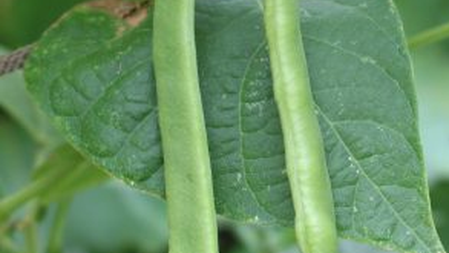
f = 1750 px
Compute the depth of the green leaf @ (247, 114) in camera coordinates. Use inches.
Roughly 17.1 inches.

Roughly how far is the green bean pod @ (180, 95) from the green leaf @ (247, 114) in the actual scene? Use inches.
Roughly 0.8 inches.

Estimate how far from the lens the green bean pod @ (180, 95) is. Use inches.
Roughly 16.7 inches.

